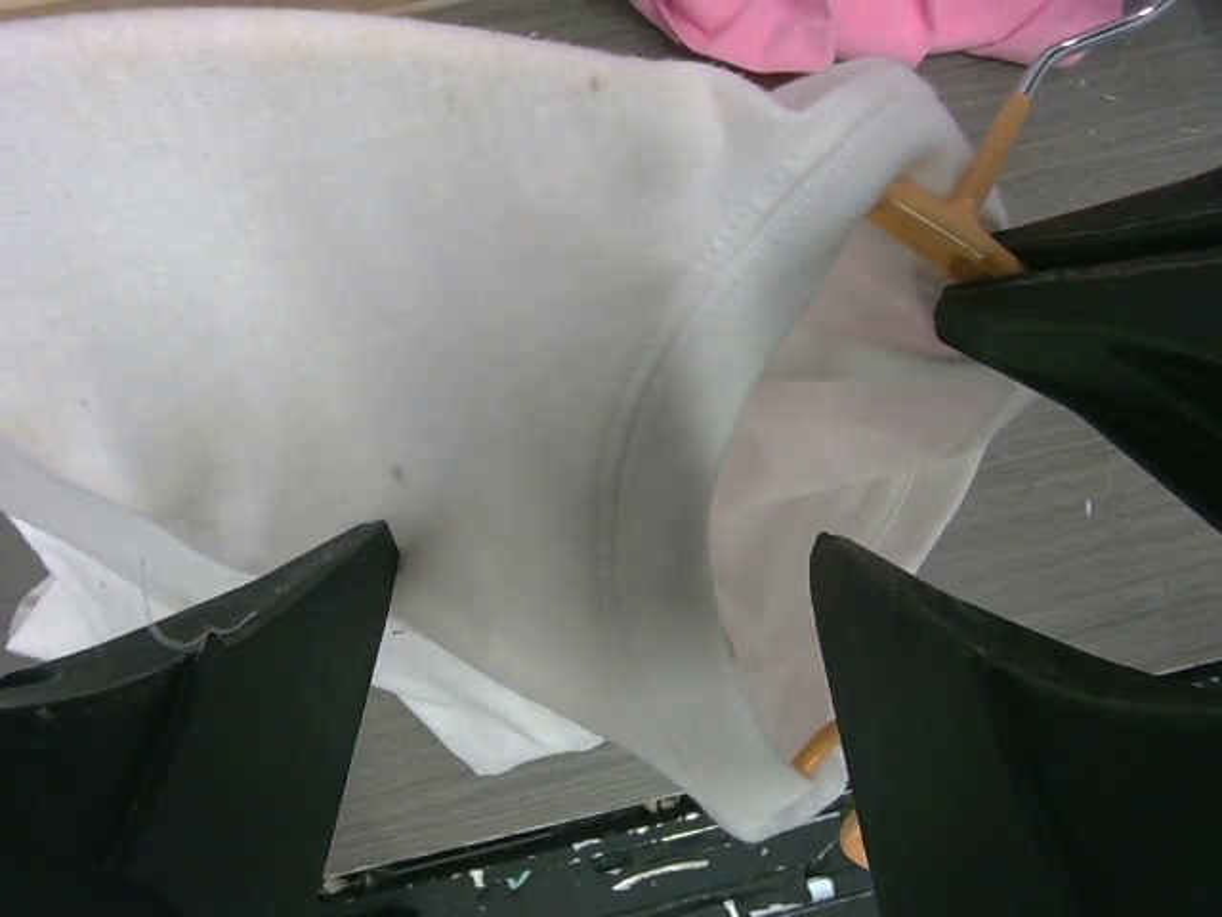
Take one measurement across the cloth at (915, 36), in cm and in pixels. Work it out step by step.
Actual size ≈ 22.0 cm
Endpoints: (671, 36), (1072, 36)
Size in the image = 1072 − 671 = 401 px
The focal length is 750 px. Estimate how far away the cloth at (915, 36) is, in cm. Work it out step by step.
Depth = focal length × actual size ÷ size in the image = 750 × 22.0 ÷ 401 = 41.1 cm
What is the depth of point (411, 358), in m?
0.131
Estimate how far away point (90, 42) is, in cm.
11.4
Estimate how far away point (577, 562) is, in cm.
14.2
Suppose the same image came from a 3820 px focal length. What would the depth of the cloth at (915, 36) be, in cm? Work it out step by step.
Depth = focal length × actual size ÷ size in the image = 3820 × 22.0 ÷ 401 = 209.6 cm
